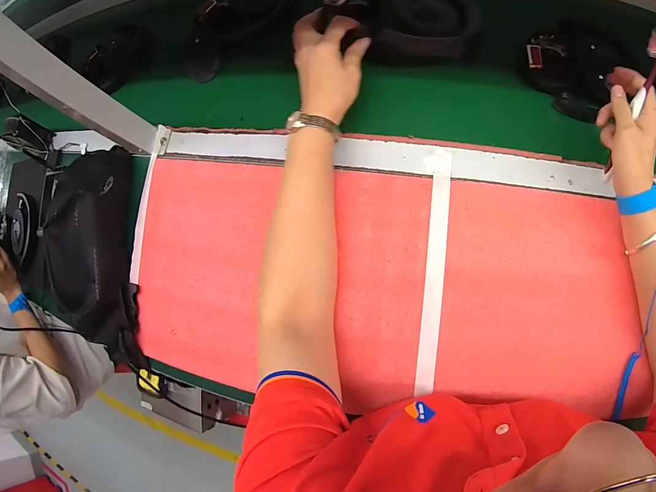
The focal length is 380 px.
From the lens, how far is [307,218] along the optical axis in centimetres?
36.4

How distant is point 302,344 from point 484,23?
42.9 centimetres

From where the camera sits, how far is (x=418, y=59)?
41.8cm

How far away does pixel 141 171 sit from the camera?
20.33 inches

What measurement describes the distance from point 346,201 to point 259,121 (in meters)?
0.171

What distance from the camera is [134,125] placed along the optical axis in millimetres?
513

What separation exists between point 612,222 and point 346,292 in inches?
12.62

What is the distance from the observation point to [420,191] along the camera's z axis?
394 mm

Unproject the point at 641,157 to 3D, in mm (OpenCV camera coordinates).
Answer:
(286, -81, 251)

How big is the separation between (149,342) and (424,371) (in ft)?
1.211

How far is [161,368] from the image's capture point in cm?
47.2

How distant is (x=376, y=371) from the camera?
0.386 meters

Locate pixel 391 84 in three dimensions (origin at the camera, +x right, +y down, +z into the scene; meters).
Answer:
(0.073, -0.203, 0.436)

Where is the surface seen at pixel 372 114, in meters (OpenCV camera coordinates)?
(0.052, -0.166, 0.452)

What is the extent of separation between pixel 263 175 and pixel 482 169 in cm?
25.9

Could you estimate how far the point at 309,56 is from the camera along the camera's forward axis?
0.369 metres

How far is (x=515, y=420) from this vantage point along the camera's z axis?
0.268 meters
